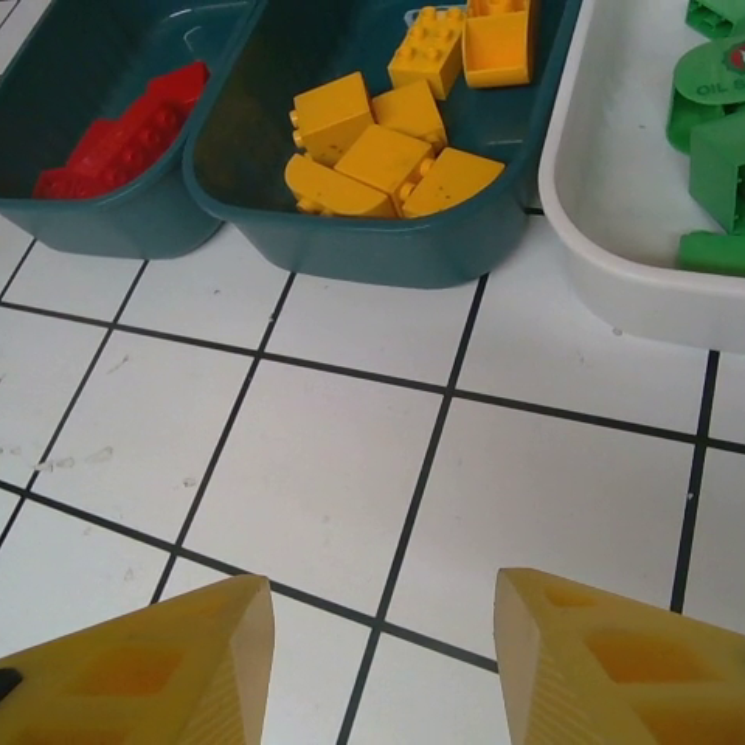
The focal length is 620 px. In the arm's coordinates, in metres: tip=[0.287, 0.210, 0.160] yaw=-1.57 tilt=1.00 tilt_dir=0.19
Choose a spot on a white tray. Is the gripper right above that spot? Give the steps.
White tray: pixel (613, 179)
Spot straight below the gripper: (498, 670)
Offset right in the picture ~ 0.078 m
Offset up in the picture ~ 0.202 m
Picture right, in the arm's axes = (cos(yaw), sin(yaw)) = (cos(-1.57), sin(-1.57)) = (0.001, -1.000)
Picture up, in the arm's axes = (-sin(yaw), cos(yaw)) = (1.000, 0.001)
Move = offset right * picture right + offset up * picture up = 0.078 * (0.001, -1.000) + 0.202 * (1.000, 0.001) = (0.202, -0.078) m
Target = tip + move = (0.287, 0.210) + (0.202, -0.078) = (0.489, 0.132) m
Distance to move = sqrt(0.202**2 + (-0.078)**2) = 0.217 m
Lined up (within 0.02 m)? 0.217 >= 0.02, so no
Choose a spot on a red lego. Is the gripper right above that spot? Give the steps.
Red lego: pixel (117, 148)
Spot straight below the gripper: (498, 670)
Offset right in the picture ~ -0.169 m
Offset up in the picture ~ 0.260 m
Picture right, in the arm's axes = (cos(yaw), sin(yaw)) = (cos(-1.57), sin(-1.57)) = (0.001, -1.000)
Picture up, in the arm's axes = (-sin(yaw), cos(yaw)) = (1.000, 0.001)
Move = offset right * picture right + offset up * picture up = -0.169 * (0.001, -1.000) + 0.260 * (1.000, 0.001) = (0.260, 0.169) m
Target = tip + move = (0.287, 0.210) + (0.260, 0.169) = (0.547, 0.379) m
Distance to move = sqrt(0.260**2 + 0.169**2) = 0.310 m
Lined up (within 0.02 m)? 0.310 >= 0.02, so no
